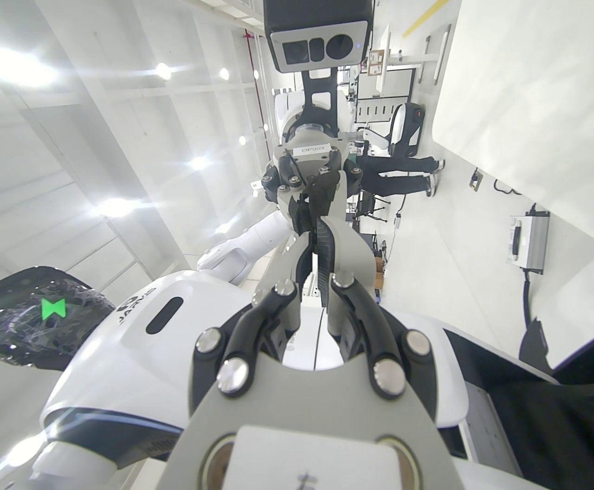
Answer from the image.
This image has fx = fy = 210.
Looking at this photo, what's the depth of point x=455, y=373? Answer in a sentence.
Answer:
The distance from the camera to point x=455, y=373 is 276 millimetres.
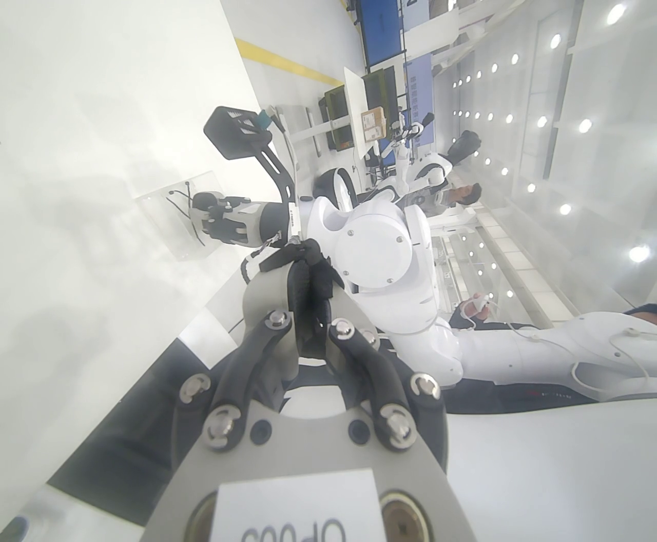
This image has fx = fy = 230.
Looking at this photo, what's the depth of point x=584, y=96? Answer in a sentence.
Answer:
The distance from the camera to point x=584, y=96 is 3554 millimetres.
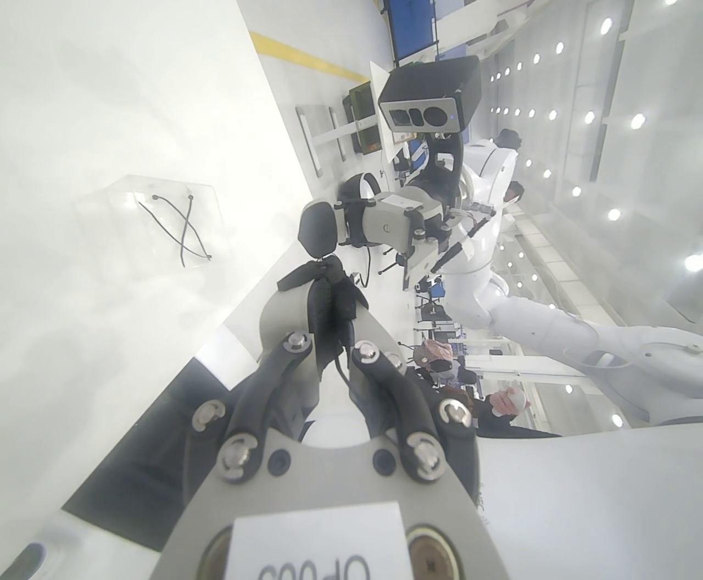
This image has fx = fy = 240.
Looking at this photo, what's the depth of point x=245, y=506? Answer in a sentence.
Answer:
The distance from the camera to point x=245, y=506 is 51 millimetres.
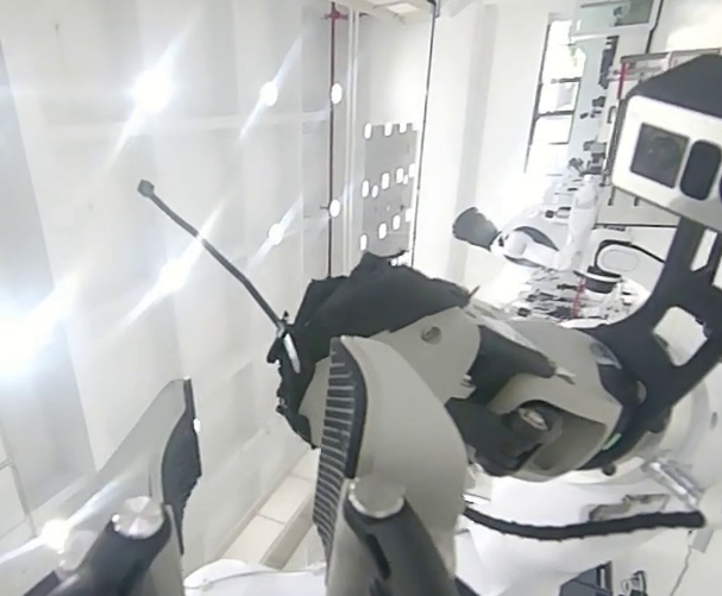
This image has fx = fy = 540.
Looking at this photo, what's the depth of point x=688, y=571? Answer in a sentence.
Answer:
The distance from the camera to point x=688, y=571 is 3316 millimetres.
